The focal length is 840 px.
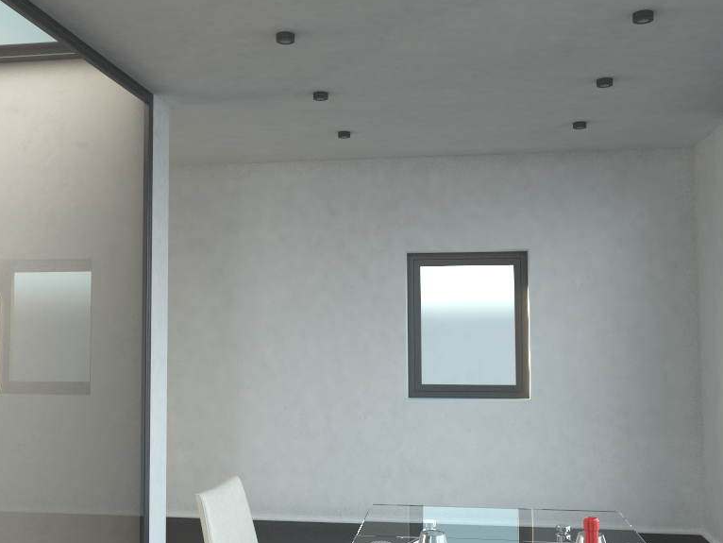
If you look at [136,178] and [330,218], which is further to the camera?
[330,218]

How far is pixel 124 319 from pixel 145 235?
524mm

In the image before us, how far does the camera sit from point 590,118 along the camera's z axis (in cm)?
517

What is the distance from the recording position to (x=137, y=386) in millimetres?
4234

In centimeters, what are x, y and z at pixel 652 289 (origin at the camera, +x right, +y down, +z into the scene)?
(206, 13, 603)

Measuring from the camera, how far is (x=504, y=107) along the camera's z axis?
16.0ft

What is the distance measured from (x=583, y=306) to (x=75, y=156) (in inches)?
152

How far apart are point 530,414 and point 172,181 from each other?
3233mm

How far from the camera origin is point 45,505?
129 inches

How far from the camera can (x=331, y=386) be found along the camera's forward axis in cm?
625

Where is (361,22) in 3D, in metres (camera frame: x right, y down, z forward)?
(0.00, -1.04, 3.49)

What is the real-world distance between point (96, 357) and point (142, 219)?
884 mm

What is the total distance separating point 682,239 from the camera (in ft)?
19.8

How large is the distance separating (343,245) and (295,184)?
59cm

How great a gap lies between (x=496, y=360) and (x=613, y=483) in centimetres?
118

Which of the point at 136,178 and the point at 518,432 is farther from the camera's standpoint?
the point at 518,432

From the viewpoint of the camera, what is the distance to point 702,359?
5.87 m

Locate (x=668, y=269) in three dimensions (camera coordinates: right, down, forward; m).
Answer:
(2.17, -0.01, 6.03)

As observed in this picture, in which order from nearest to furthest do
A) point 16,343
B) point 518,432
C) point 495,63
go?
point 16,343 → point 495,63 → point 518,432

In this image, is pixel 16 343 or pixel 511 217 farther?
pixel 511 217

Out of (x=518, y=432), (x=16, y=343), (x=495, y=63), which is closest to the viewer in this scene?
(x=16, y=343)

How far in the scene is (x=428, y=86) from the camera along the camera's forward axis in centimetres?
444

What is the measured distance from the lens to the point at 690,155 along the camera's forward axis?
19.9 feet
